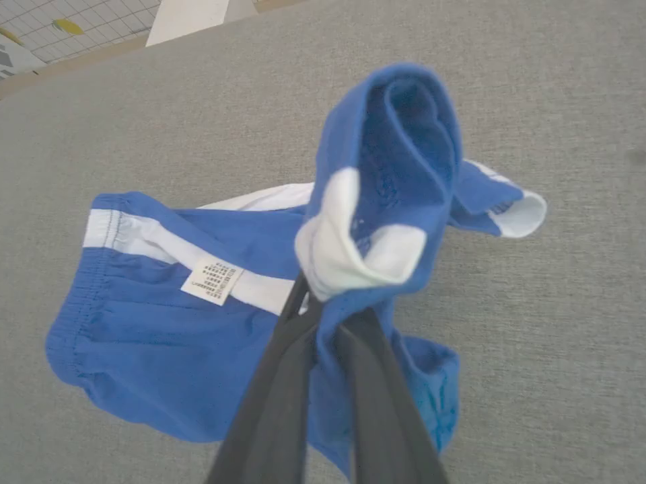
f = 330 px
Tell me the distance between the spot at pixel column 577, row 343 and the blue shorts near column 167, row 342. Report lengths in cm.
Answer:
A string stretched from the spot at pixel column 577, row 343 to the blue shorts near column 167, row 342 would measure 20.9 centimeters.
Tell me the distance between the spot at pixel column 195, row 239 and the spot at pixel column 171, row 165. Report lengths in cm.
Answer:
A string stretched from the spot at pixel column 195, row 239 to the spot at pixel column 171, row 165 would measure 11.3 centimeters.
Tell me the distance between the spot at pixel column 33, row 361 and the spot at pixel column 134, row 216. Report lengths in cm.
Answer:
A string stretched from the spot at pixel column 33, row 361 to the spot at pixel column 134, row 216 would measure 18.7 centimeters.
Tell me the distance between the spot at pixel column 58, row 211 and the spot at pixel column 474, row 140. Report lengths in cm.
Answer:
A string stretched from the spot at pixel column 58, row 211 to the spot at pixel column 474, row 140 would measure 36.6 centimeters.
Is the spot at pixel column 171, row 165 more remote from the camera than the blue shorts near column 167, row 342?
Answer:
yes
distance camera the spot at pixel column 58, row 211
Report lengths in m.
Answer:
Along the camera's viewing axis, the spot at pixel column 58, row 211 is 0.312 meters out.
